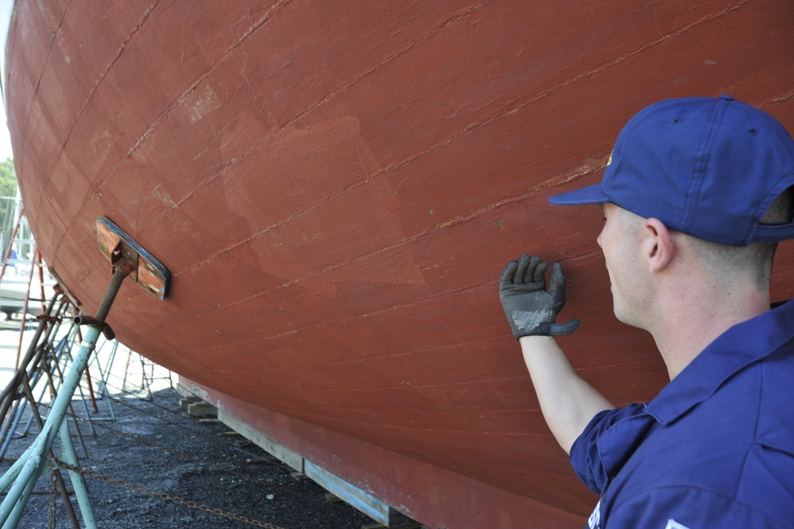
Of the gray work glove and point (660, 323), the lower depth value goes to point (660, 323).
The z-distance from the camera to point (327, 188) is 139 cm.
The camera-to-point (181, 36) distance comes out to 140 cm.
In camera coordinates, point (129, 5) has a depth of 146 cm.
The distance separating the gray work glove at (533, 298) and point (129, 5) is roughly 87 cm.
